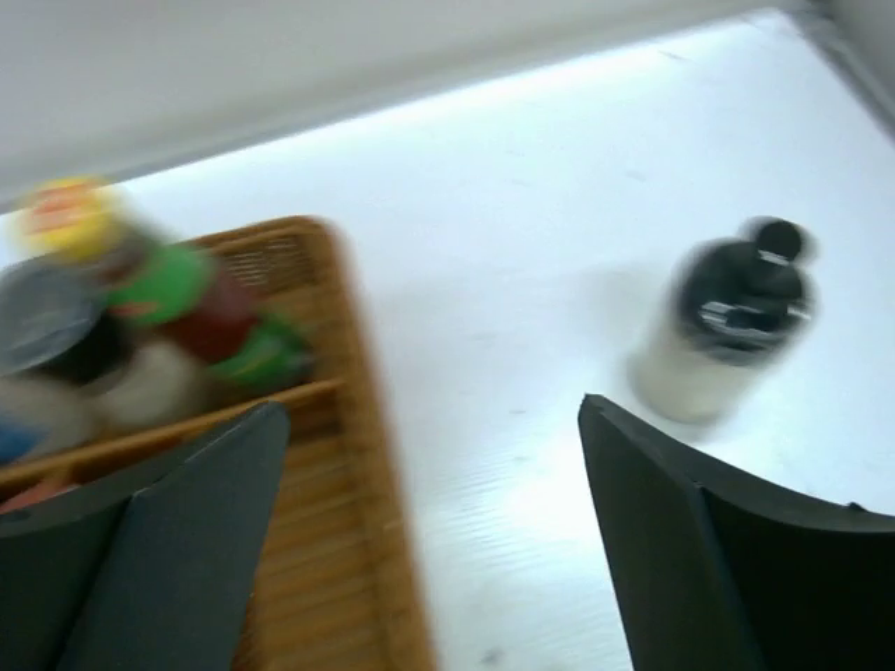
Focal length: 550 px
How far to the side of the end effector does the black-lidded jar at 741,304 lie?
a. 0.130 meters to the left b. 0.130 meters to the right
b.
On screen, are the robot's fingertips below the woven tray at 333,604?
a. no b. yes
a.
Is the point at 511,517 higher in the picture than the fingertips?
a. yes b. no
b.
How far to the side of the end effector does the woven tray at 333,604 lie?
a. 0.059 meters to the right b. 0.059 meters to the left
b.
